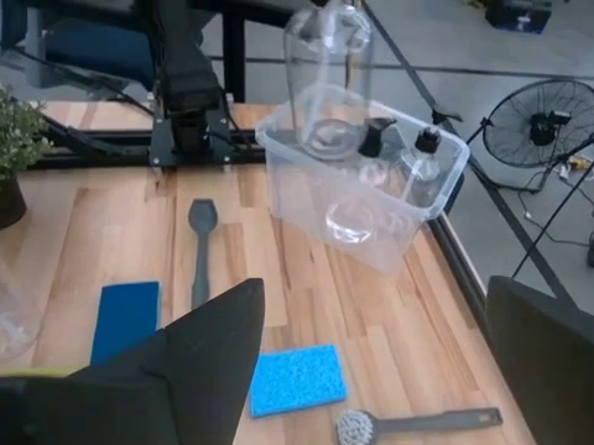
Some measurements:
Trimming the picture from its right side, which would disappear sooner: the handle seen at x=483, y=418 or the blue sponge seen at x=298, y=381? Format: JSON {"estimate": "the handle"}
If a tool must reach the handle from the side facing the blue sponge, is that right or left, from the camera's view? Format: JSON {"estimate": "left"}
